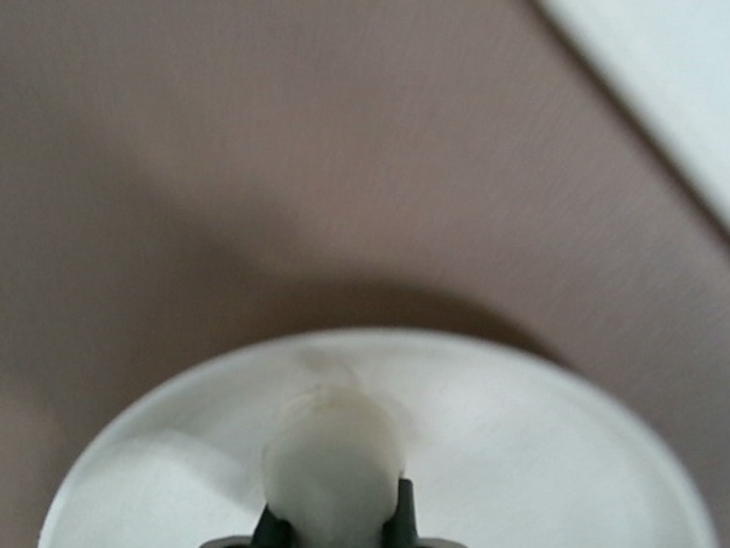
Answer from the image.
### Find the distance between the surface at column 397, row 391 and the surface at column 220, row 351. Roughly is fine. Spell it out.
Five centimetres.

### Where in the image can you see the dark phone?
Not in the image.

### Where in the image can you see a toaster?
Not in this picture.

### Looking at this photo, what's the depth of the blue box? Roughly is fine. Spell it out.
Blue box not visible.

### small pale bun visible?
Yes.

